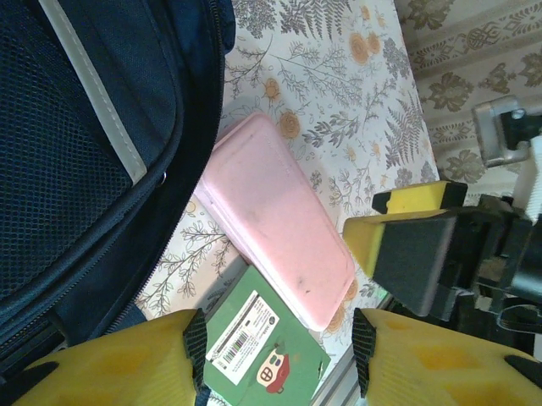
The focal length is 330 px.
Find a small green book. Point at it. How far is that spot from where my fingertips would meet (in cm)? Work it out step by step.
Where the fingertips would meet: at (280, 324), depth ~ 9.4 cm
Small green book: at (266, 359), depth ~ 28.1 cm
Forward = object depth - fingertip depth = 28.1 - 9.4 = 18.7 cm
Right of the fingertips ~ -0.8 cm
Down from the fingertips ~ 10.0 cm
Straight-line distance = sqrt(forward**2 + right**2 + down**2) = sqrt(18.7**2 + (-0.8)**2 + 10.0**2) = 21.2 cm
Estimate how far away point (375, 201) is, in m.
0.305
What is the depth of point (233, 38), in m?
0.230
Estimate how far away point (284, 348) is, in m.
0.296
